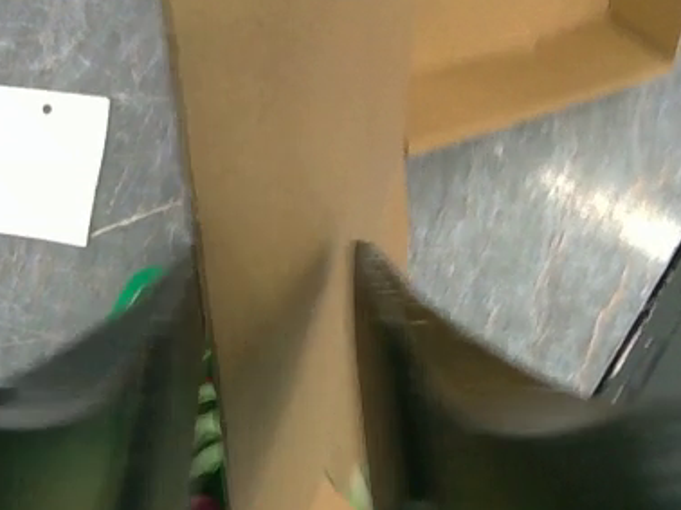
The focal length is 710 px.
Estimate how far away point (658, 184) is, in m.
0.445
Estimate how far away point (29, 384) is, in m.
0.076
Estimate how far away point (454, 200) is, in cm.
46.3
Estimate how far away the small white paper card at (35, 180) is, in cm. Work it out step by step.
True size ~ 10.6 cm
Edge pixels: (26, 236), (51, 92)
Size in pixels = sqrt((51 - 26)**2 + (236 - 92)**2) = 146 px
Depth = focal length * true size / size in pixels = 710 * 10.6 / 146 = 51.5 cm
